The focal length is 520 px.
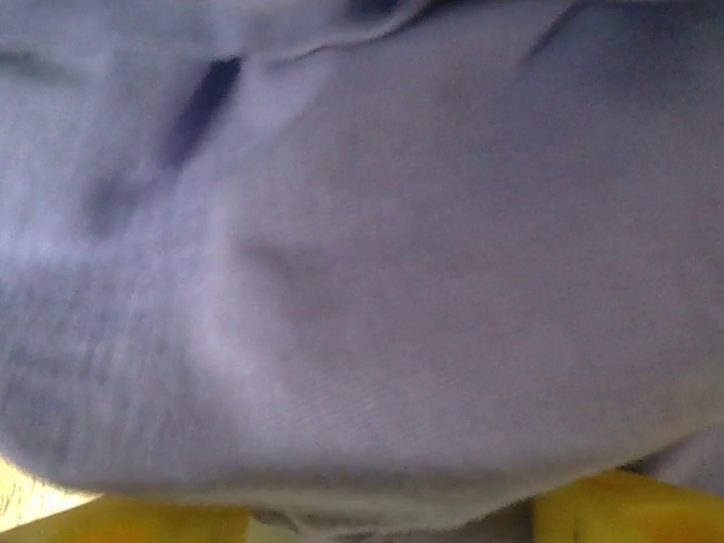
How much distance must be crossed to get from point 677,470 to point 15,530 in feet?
0.324

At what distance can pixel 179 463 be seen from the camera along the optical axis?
2.43 inches

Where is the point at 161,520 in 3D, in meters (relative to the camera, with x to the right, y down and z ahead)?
(-0.027, 0.034, 0.070)

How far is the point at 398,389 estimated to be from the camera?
5.8 centimetres

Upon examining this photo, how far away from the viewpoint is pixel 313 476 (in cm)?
6.0

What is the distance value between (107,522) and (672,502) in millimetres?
78

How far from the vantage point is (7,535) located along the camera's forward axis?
0.223ft

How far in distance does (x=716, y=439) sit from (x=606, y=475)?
21 millimetres

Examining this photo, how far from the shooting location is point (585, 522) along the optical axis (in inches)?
2.76

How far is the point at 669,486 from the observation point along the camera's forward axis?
0.243 ft

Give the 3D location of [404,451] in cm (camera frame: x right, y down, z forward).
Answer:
(0.5, 2.0, 5.8)

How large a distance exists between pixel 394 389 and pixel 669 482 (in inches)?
2.29

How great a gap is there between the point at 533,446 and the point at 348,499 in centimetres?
2.3

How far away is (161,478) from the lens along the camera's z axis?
62mm

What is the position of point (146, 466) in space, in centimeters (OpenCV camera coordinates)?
(-2.6, 2.3, 6.2)

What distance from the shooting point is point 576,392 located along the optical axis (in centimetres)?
5.7

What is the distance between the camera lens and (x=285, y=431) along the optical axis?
0.059 m
